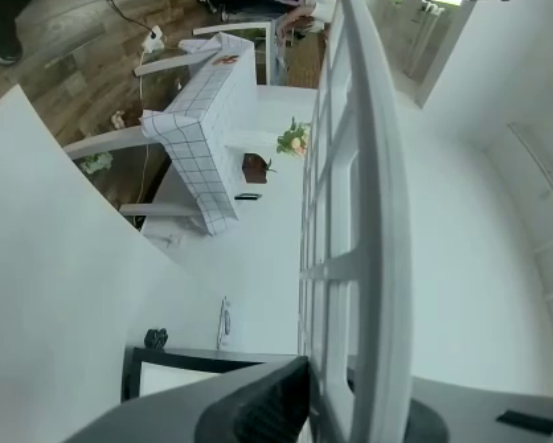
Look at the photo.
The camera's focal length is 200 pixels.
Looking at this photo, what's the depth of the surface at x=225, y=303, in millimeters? 825 mm
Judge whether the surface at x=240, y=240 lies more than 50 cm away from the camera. yes
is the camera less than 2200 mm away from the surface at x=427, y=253 yes
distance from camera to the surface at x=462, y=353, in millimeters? 599 mm
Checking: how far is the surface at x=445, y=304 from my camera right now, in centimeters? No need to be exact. 76 cm
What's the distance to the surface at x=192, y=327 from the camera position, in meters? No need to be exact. 0.55 m
